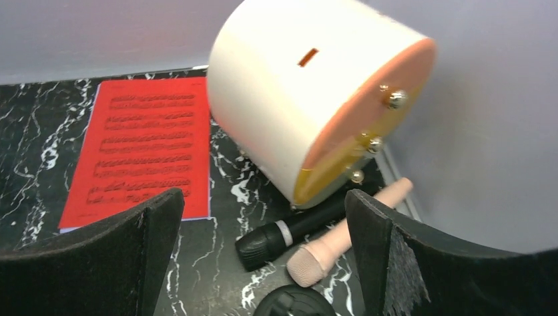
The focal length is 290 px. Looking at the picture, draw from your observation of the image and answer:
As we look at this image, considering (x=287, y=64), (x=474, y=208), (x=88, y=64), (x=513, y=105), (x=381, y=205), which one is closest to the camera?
(x=381, y=205)

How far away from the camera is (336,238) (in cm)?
38.4

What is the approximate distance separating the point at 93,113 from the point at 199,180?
246mm

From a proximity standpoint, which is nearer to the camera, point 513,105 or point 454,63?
point 513,105

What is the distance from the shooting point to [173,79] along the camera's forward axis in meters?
0.575

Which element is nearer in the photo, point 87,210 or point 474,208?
point 474,208

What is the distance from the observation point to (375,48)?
0.838 ft

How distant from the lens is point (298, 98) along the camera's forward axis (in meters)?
0.262

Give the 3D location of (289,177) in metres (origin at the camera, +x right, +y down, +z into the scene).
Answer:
(0.011, 0.020, 0.302)

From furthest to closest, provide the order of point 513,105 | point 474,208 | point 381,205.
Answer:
point 474,208
point 513,105
point 381,205

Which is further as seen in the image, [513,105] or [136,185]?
[136,185]

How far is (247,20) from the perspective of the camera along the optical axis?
0.982 feet

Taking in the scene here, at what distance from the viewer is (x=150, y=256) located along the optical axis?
0.110 m

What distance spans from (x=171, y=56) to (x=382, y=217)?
58.8 centimetres

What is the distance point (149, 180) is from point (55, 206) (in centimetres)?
13.6

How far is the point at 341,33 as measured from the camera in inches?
10.56

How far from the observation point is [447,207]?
1.349 feet

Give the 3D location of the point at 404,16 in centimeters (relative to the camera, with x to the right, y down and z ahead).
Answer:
(19.8, -22.2, 45.3)

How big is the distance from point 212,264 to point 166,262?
0.285 metres

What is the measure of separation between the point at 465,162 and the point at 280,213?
25.9cm

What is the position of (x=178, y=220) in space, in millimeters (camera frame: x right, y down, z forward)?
(-50, 32, 145)

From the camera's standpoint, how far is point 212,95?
0.350m
